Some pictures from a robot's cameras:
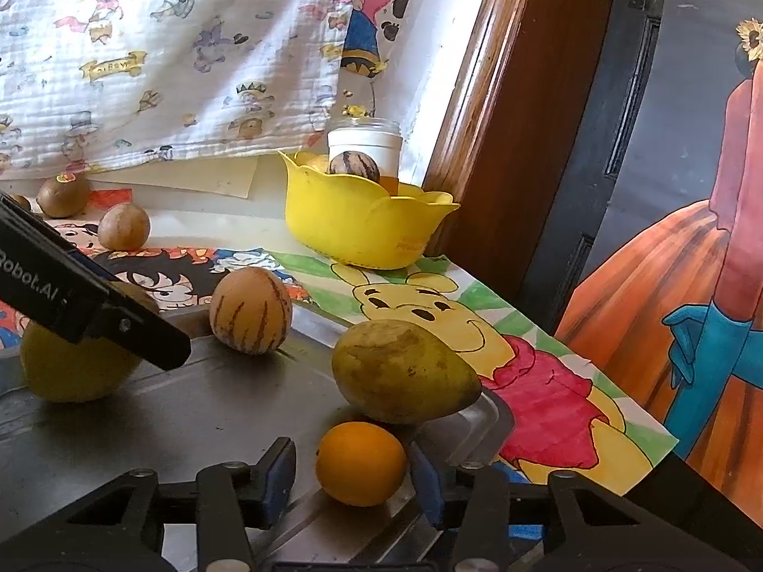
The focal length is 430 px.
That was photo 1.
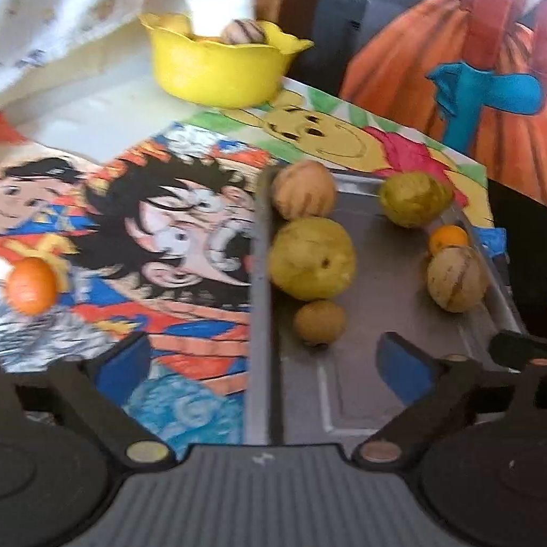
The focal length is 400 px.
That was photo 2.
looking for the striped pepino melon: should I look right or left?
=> right
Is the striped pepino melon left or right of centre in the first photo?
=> left
